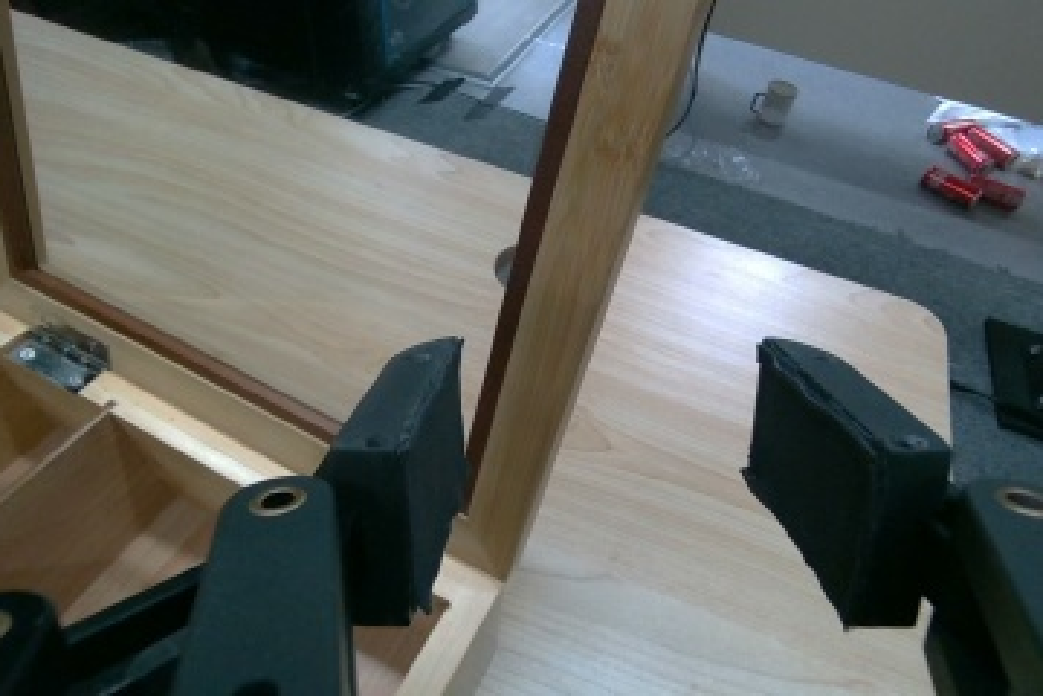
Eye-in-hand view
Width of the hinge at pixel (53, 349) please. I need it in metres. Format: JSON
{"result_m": 0.019}
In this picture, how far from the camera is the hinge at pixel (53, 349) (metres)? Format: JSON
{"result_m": 0.229}
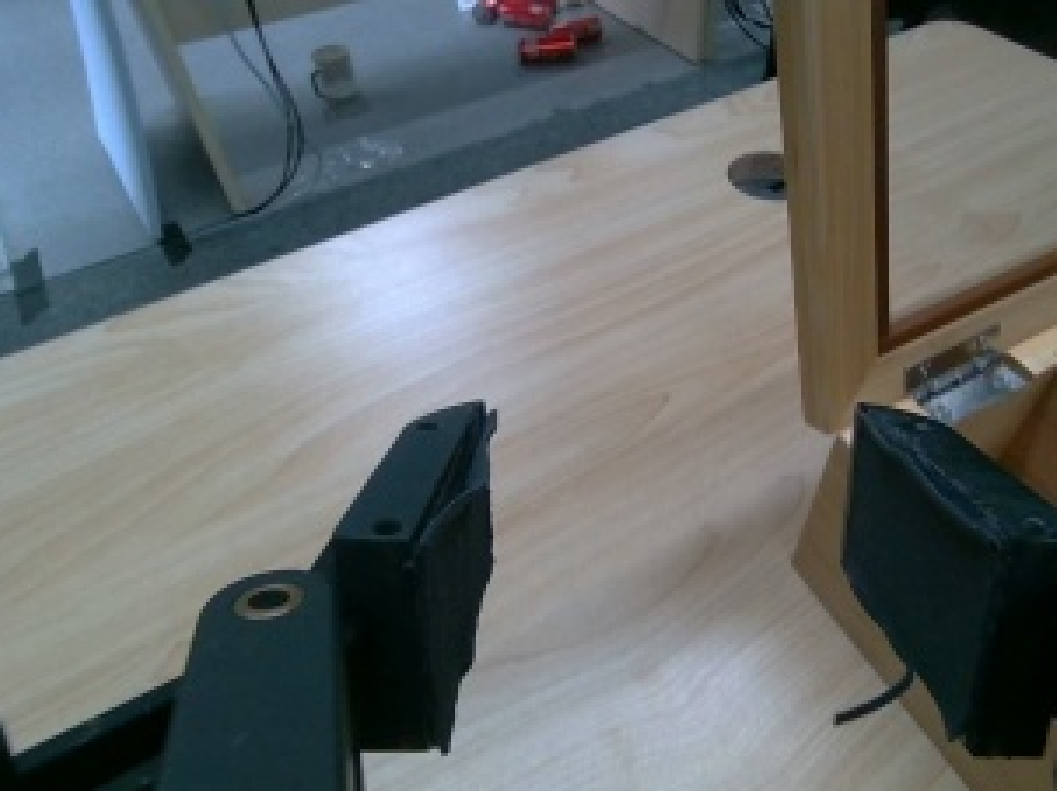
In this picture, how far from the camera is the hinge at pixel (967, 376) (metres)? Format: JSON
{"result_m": 0.226}
